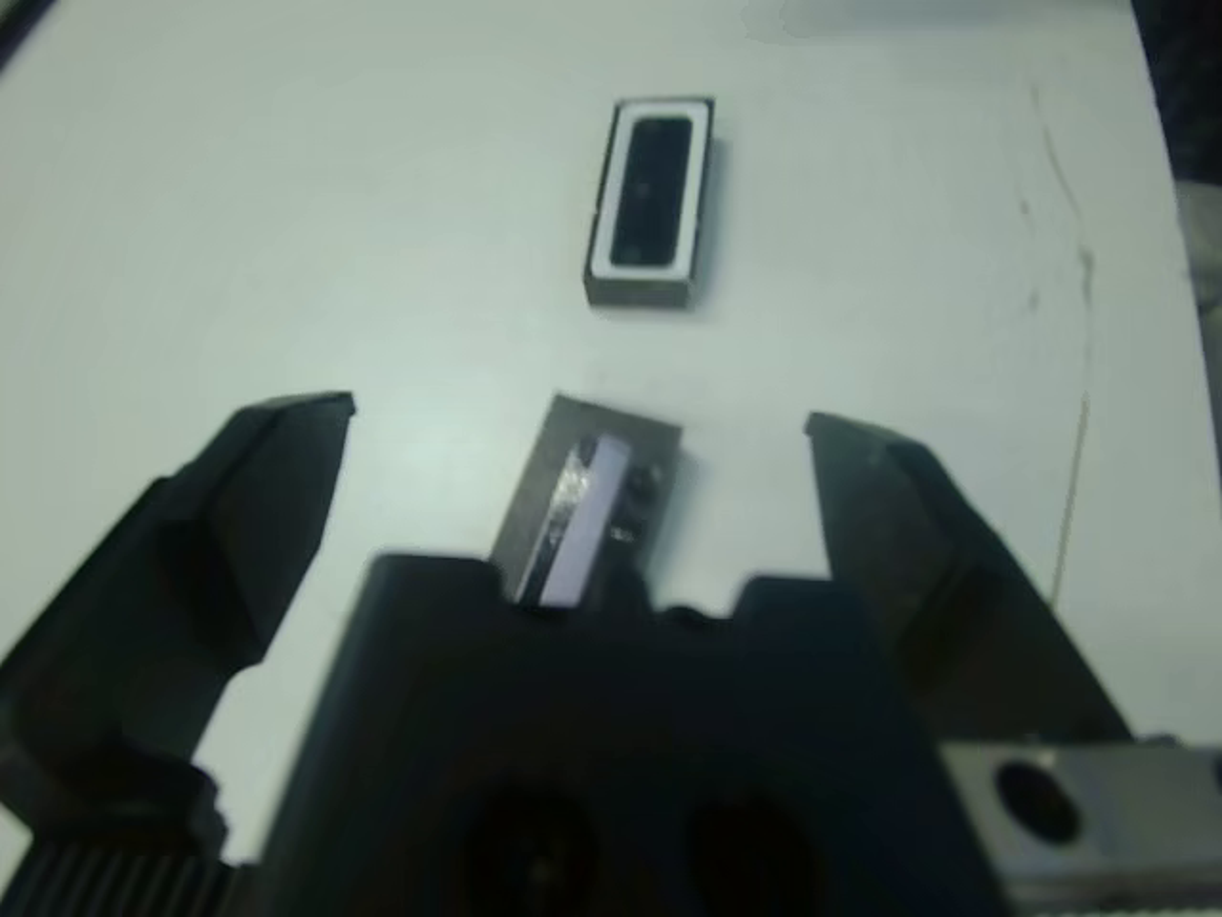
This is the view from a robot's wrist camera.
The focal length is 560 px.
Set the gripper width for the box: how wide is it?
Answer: About 4.7 cm.
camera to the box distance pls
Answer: About 24.9 cm.
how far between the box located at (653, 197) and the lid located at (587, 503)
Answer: About 14.1 cm.
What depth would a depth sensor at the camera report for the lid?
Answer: About 20.9 cm.
